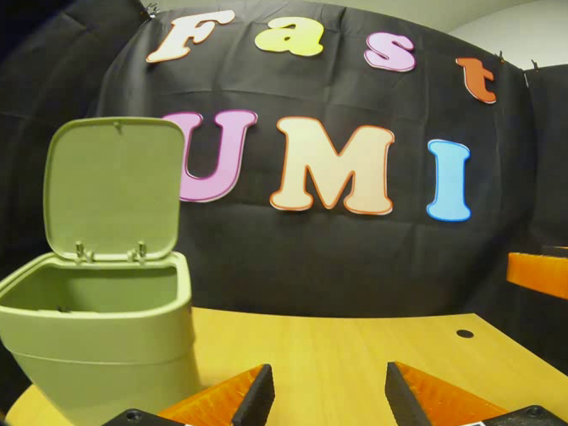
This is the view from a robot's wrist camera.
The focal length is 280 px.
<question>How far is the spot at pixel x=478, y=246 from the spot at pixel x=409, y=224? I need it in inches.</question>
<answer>9.7 in.</answer>
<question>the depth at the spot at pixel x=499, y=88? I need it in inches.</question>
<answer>26.8 in.</answer>
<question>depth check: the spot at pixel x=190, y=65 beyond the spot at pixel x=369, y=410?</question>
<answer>Yes.</answer>
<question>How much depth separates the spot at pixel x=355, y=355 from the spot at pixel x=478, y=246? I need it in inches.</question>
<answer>7.0 in.</answer>
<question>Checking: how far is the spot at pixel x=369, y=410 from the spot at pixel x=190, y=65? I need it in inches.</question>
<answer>43.7 in.</answer>
